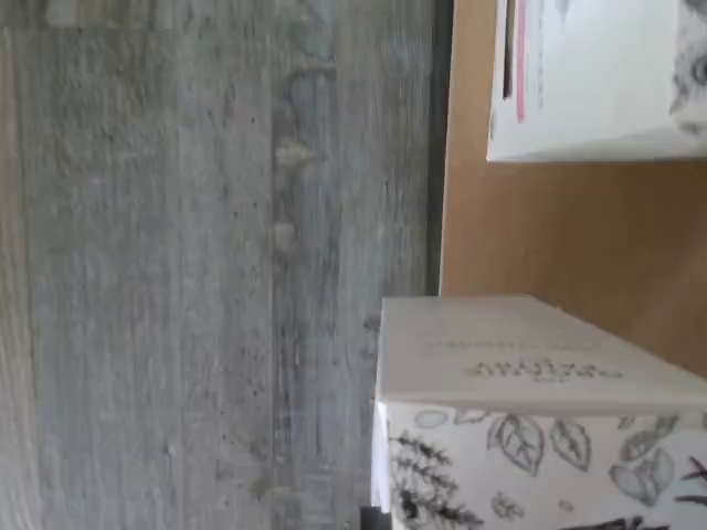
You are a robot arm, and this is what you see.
farther from viewpoint the brown shelf board at pixel <576, 243> vs the spot at <296, 459> ... the spot at <296, 459>
the spot at <7, 427> distance to camera ... 40.7 centimeters
d(the spot at <493, 148>, the brown shelf board at pixel <576, 243>) ... 6.7 centimeters
the spot at <16, 340> camera range ... 40.0 centimeters
